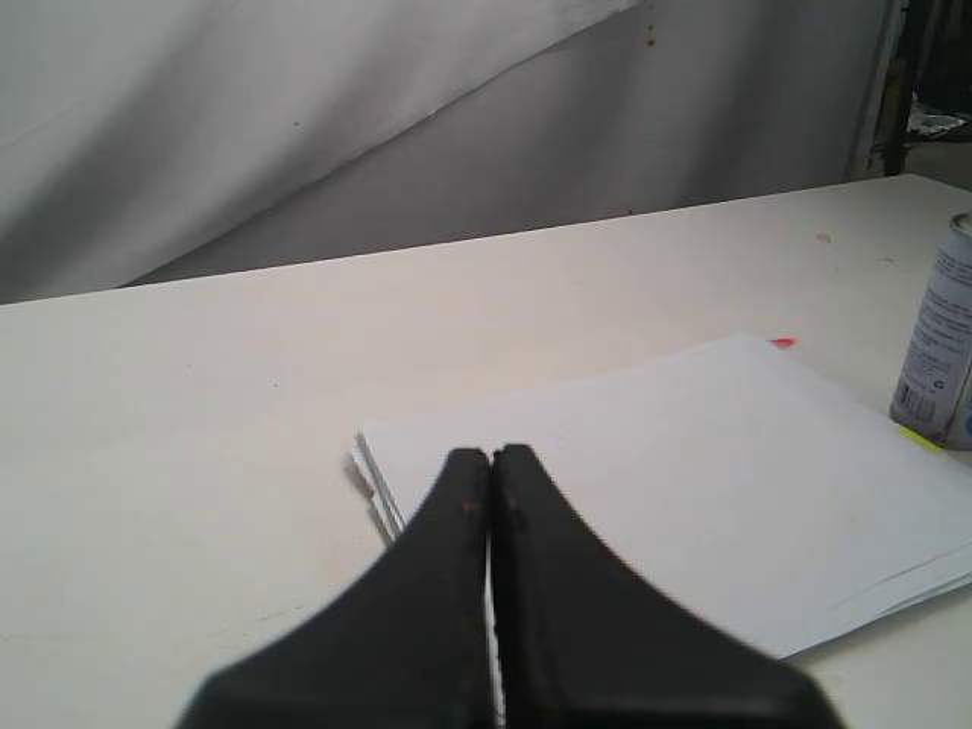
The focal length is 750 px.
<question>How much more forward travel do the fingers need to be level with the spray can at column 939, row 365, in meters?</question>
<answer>approximately 0.312 m</answer>
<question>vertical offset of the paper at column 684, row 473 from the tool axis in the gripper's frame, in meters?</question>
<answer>down by 0.156 m</answer>
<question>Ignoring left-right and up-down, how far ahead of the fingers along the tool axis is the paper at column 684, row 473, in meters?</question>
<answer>approximately 0.274 m</answer>
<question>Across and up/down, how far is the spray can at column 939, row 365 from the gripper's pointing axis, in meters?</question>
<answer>right by 0.269 m and down by 0.105 m</answer>
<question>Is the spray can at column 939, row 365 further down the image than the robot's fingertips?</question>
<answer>no</answer>
